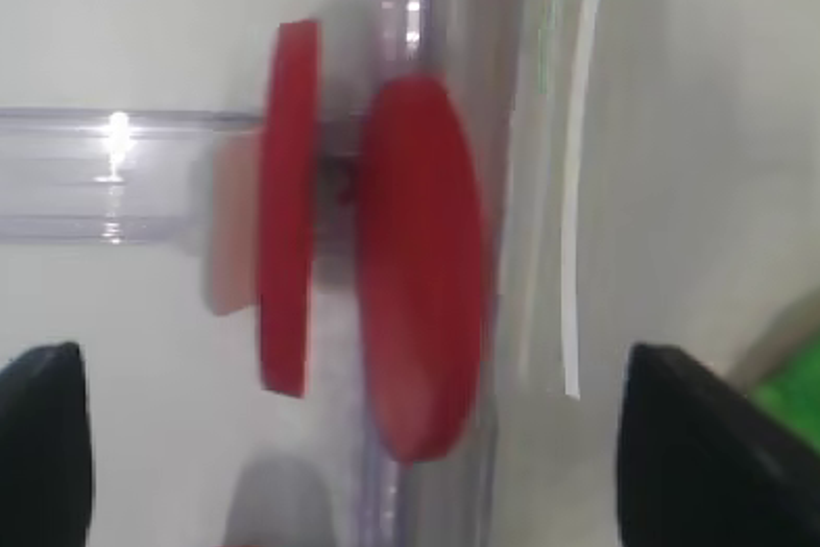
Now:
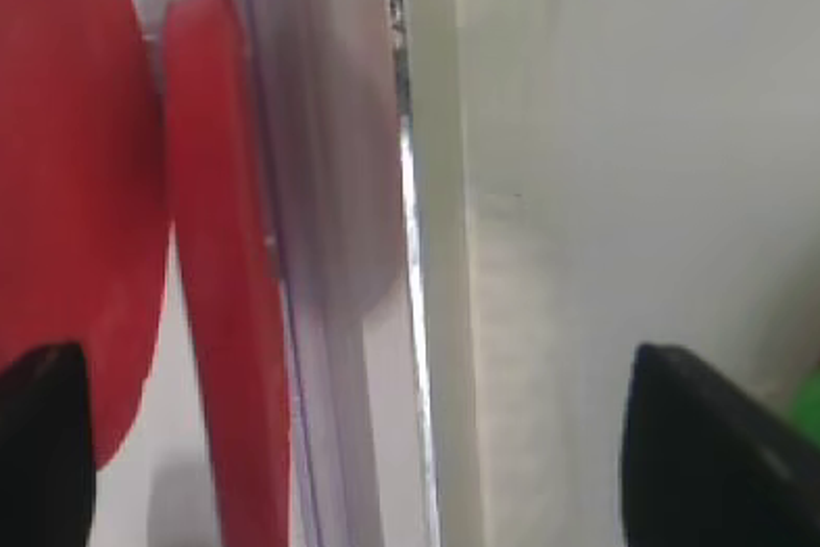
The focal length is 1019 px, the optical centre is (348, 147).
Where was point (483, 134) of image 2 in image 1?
[535, 205]
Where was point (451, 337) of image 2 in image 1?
[497, 359]
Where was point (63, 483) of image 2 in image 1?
on the gripper
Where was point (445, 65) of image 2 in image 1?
[514, 153]
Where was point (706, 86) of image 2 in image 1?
[690, 181]
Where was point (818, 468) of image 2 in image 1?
on the gripper
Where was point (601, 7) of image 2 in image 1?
[625, 120]
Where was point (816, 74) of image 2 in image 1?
[763, 177]
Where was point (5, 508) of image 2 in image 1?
on the gripper
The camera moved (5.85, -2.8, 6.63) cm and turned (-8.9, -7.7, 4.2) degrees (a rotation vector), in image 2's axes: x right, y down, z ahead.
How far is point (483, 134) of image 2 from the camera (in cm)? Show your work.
Same point in image 1: (535, 205)
Lens distortion: small
With the camera's turn undone = (535, 205) rotated by (8.9, 7.7, -4.2) degrees = (680, 26)
Parallax in x = 680 − 483 = 197 px
Pixels from centre = 680 − 348 = 332 px
Depth = (focal length × move right − pixels from centre × move ahead) / parallax = (1019 × 5.85 − 332 × 6.63) / 197 = (5961.15 − 2201.16) / 197 = 3759.99 / 197 = 19.1 cm
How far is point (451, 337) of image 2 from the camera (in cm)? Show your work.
Same point in image 1: (497, 359)
Lens distortion: small
With the camera's turn undone = (497, 359) rotated by (8.9, 7.7, -4.2) degrees = (646, 185)
Parallax in x = 646 − 451 = 195 px
Pixels from centre = 646 − 348 = 298 px
Depth = (focal length × move right − pixels from centre × move ahead) / parallax = (1019 × 5.85 − 298 × 6.63) / 195 = (5961.15 − 1975.74) / 195 = 3985.41 / 195 = 20.4 cm
